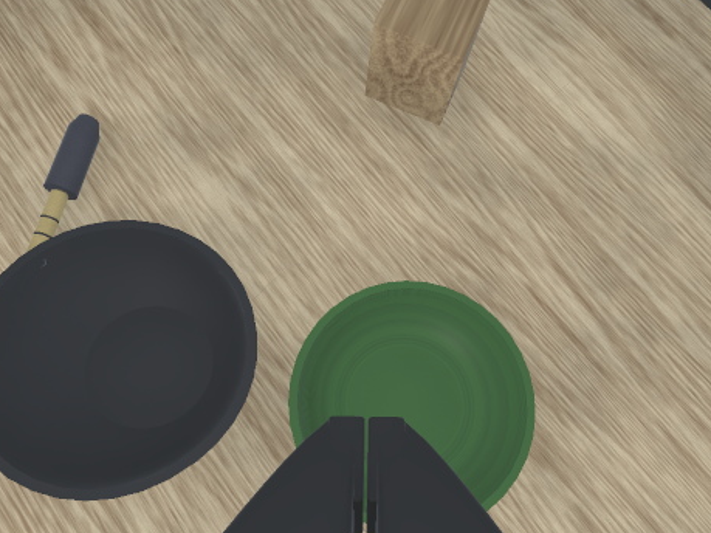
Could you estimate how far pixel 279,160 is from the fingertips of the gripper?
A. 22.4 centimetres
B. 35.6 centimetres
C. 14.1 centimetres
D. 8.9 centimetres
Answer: C
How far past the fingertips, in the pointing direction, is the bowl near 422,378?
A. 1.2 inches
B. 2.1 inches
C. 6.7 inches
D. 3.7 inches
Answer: B
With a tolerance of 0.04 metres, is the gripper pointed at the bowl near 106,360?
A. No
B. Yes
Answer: A
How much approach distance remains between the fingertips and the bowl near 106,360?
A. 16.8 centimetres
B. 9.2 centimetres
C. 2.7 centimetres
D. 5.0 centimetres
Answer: D
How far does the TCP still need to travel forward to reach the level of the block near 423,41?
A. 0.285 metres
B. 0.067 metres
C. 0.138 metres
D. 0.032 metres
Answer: C
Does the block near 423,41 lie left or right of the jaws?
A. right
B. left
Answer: A
